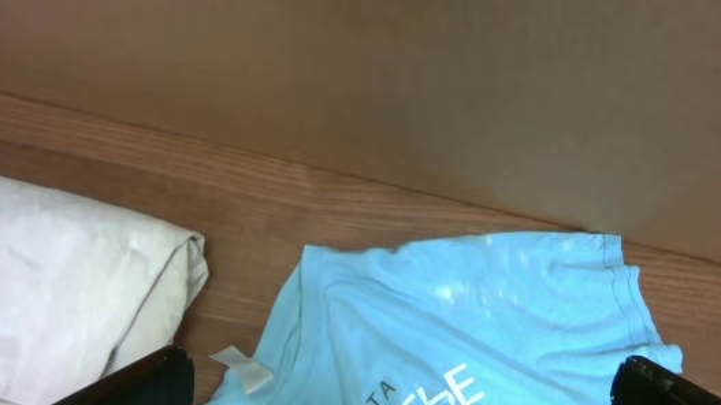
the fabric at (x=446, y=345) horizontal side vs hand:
Right.
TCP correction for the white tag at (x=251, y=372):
Left 5.1in, down 8.3in.
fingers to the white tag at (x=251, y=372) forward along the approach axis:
8.1in.
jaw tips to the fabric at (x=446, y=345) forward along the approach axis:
9.5in.
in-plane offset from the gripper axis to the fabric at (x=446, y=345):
Right 1.4in, down 8.4in.
